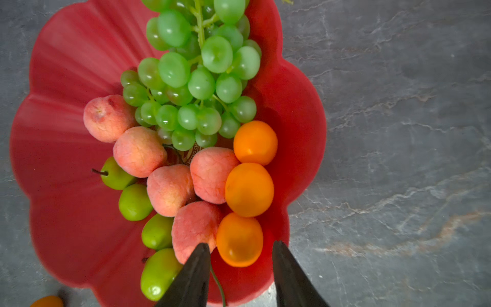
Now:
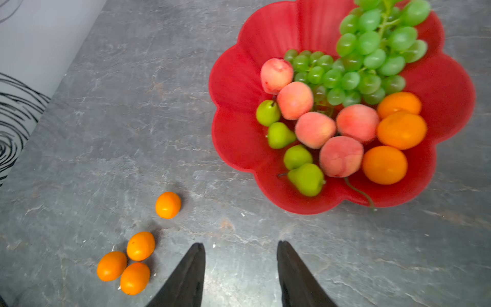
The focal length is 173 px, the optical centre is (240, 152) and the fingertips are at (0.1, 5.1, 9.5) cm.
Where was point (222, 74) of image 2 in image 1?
[29, 142]
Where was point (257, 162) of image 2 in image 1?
[107, 258]
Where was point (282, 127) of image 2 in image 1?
[131, 195]
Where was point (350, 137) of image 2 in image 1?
[200, 201]
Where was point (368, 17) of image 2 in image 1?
[163, 25]
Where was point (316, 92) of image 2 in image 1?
[161, 137]
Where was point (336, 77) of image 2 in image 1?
[169, 117]
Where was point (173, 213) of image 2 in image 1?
out of view
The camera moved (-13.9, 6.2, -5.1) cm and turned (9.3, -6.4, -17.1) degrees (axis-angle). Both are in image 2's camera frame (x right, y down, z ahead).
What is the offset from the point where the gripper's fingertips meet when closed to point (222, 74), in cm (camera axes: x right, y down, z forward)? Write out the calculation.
In image 1: (29, 142)
Lens distortion: small
With the camera's turn undone = (29, 142) rotated by (-9.3, 6.4, 17.1) degrees = (81, 118)
Parallax in x = 81 - 222 = -141 px
Pixels from centre = 81 - 240 = -159 px
Depth = (focal length · move right - pixels from centre · move ahead) / parallax = (173 · (-13.9) - (-159) · (-5.1)) / (-141) = (-2404.7 - 810.9) / (-141) = -3215.6 / (-141) = 22.8 cm
Right of the camera ≈ -2.3 cm
Down from the camera ≈ -9.7 cm
From the fingertips = (right, down, depth) - fingertips = (-2.3, -9.7, 22.8) - (0.1, 5.1, 9.5) = (-2.4, -14.8, 13.3) cm
Would the fingertips close on that exact spot? no
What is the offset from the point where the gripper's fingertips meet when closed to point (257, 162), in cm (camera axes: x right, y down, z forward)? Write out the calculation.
In image 1: (107, 258)
Lens distortion: small
With the camera's turn undone = (107, 258) rotated by (-9.3, 6.4, 17.1) degrees = (96, 245)
Parallax in x = 96 - 257 = -161 px
Pixels from centre = 96 - 240 = -144 px
Depth = (focal length · move right - pixels from centre · move ahead) / parallax = (173 · (-13.9) - (-144) · (-5.1)) / (-161) = (-2404.7 - 734.4) / (-161) = -3139.1 / (-161) = 19.5 cm
Right of the camera = (x - centre x) · depth / focal length = (257 - 240) · 19.5 / 173 = 1.9 cm
Down from the camera = (y - centre y) · depth / focal length = (162 - 152) · 19.5 / 173 = 1.1 cm
From the fingertips = (right, down, depth) - fingertips = (1.9, 1.1, 19.5) - (0.1, 5.1, 9.5) = (1.8, -4.0, 10.0) cm
Would the fingertips close on that exact spot? no
